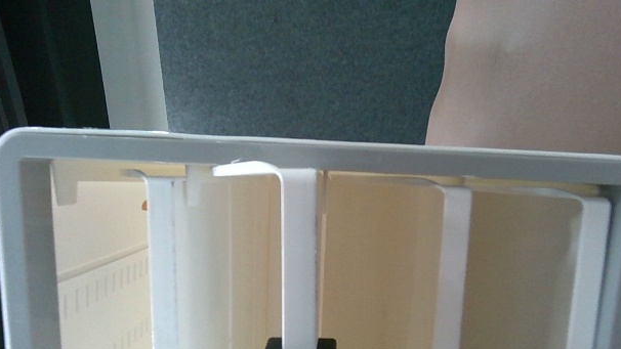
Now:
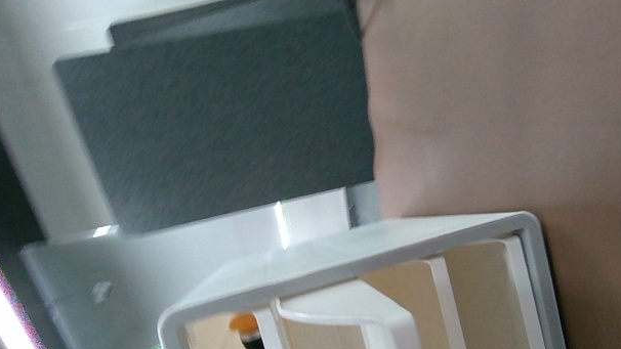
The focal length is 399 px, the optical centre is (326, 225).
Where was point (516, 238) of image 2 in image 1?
[606, 203]
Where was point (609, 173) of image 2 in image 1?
out of view
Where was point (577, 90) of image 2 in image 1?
out of view
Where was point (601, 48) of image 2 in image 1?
out of view
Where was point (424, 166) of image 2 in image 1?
[493, 103]
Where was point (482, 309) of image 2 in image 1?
[505, 299]
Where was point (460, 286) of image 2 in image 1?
[484, 252]
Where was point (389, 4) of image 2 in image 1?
out of view
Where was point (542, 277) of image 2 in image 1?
out of view
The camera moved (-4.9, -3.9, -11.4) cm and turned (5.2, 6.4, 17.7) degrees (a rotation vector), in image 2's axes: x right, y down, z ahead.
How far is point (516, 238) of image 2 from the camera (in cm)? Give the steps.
In image 1: (606, 203)
Lens distortion: small
With the camera's turn undone = (606, 203) rotated by (-5.2, -6.4, -17.7) degrees = (530, 168)
Disparity in y = 168 - 238 = -70 px
Pixels from centre = 168 - 225 = -57 px
Depth = (focal length * move down - pixels from centre * move ahead) / disparity = (399 * (-3.9) - (-57) * (-11.4)) / (-70) = (-1556.1 - 649.8) / (-70) = -2205.9 / (-70) = 31.5 cm
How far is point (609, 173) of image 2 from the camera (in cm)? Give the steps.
In image 1: out of view, so can't triangulate
Estimated depth ~ 24.0 cm
